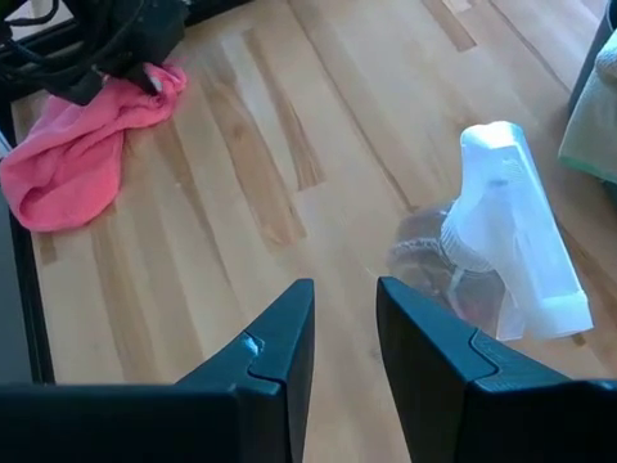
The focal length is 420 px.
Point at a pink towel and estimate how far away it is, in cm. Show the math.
Location: (58, 172)
Edges: (24, 225), (130, 82)
Size in pixels = sqrt((130 - 24)^2 + (225 - 82)^2) = 178 px
Actual size: about 19.0 cm
Depth = focal length * actual size / size in pixels = 420 * 19.0 / 178 = 44.8 cm
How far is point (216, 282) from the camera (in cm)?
40.6
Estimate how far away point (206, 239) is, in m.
0.424
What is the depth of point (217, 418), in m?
0.034
